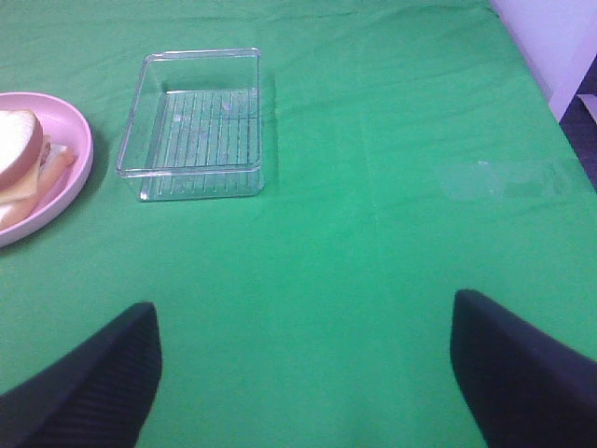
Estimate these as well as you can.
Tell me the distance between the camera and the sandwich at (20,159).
42.4 centimeters
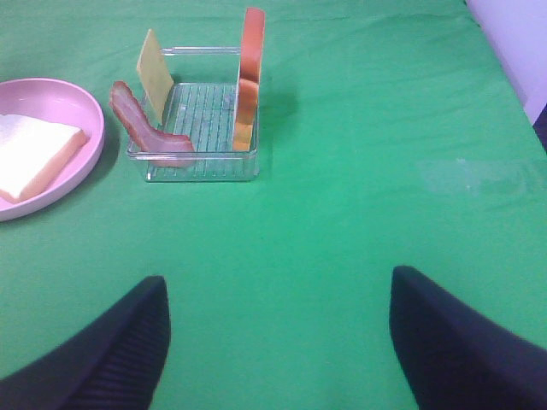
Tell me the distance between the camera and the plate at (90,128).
49.8 centimeters
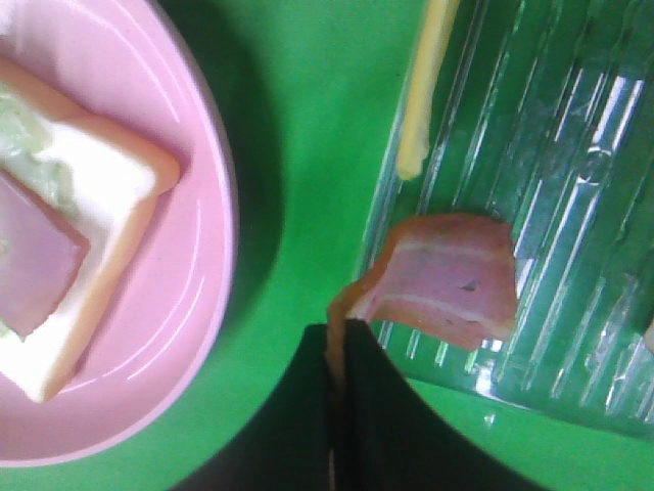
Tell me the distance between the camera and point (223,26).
17.4 centimeters
